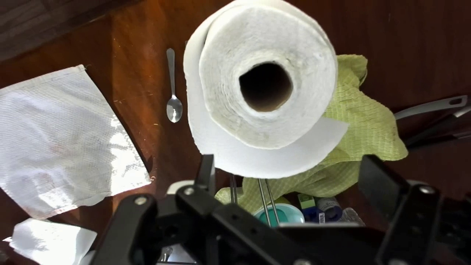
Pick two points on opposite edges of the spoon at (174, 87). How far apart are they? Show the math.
True size: about 13.4 cm
Edge pixels: (174, 50), (174, 122)
Size in the image = 122 - 50 = 72 px
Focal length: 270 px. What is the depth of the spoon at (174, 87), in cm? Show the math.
Distance from the camera = focal length * true size / size in the image = 270 * 13.4 / 72 = 50.2 cm
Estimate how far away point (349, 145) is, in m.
0.522
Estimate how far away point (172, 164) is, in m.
0.578
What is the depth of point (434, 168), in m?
0.644
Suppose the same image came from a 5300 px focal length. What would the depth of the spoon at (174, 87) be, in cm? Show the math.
Distance from the camera = focal length * true size / size in the image = 5300 * 13.4 / 72 = 986.4 cm
